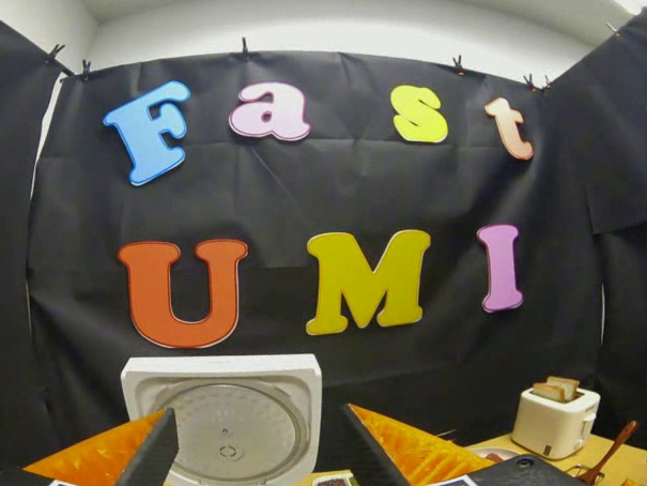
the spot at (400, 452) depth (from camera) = 10 centimeters
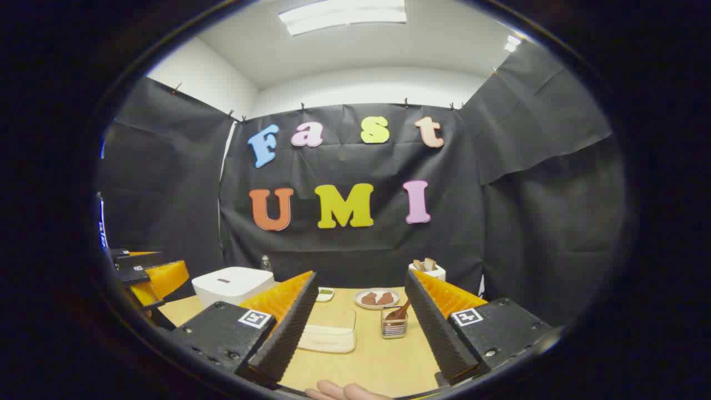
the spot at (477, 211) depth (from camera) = 98 centimeters
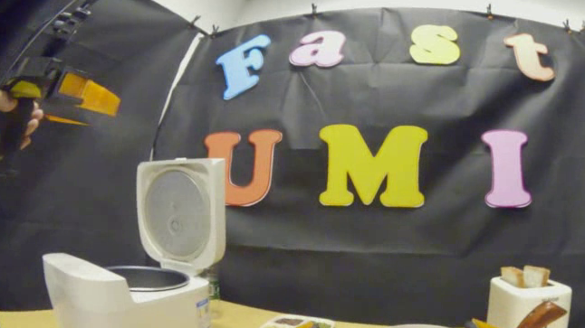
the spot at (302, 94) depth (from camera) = 109 centimeters
